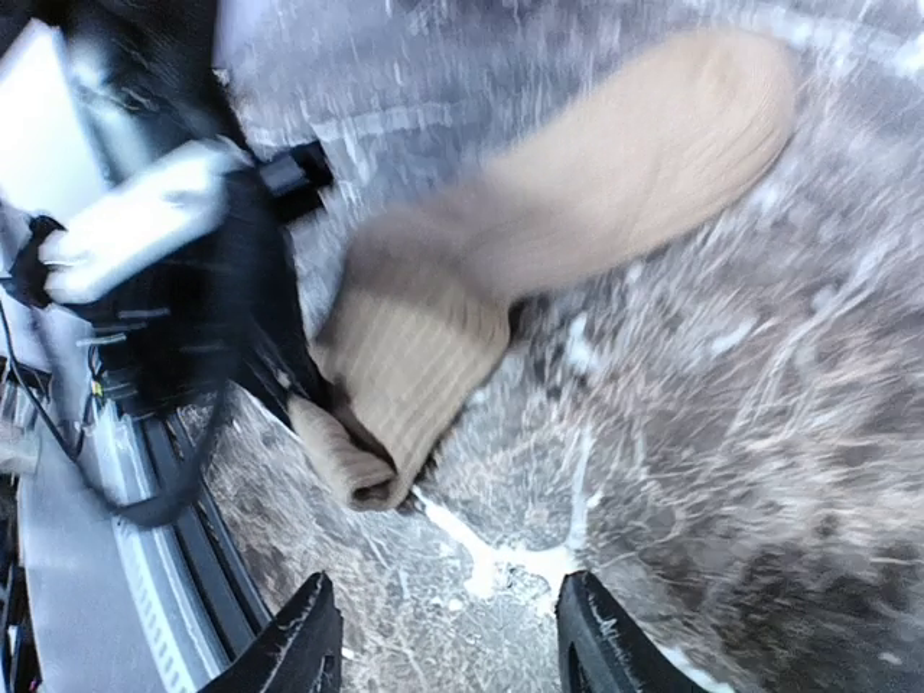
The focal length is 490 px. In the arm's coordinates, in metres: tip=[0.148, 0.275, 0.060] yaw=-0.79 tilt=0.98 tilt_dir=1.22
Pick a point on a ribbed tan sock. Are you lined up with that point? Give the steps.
Ribbed tan sock: pixel (682, 130)
Going straight down, the gripper lands at: (545, 581)
Gap right in the image ≈ 0.069 m
Gap up in the image ≈ 0.142 m
Image right, in the arm's axes = (cos(yaw), sin(yaw)) = (cos(-0.79), sin(-0.79)) = (0.704, -0.710)
Image up, in the arm's axes = (-sin(yaw), cos(yaw)) = (0.710, 0.704)
Move = gap right * image right + gap up * image up = 0.069 * (0.704, -0.710) + 0.142 * (0.710, 0.704) = (0.149, 0.051) m
Target = tip + move = (0.148, 0.275) + (0.149, 0.051) = (0.297, 0.326) m
Length of the move = sqrt(0.149^2 + 0.051^2) = 0.157 m
Lined up (within 0.02 m)? 0.157 >= 0.02, so no
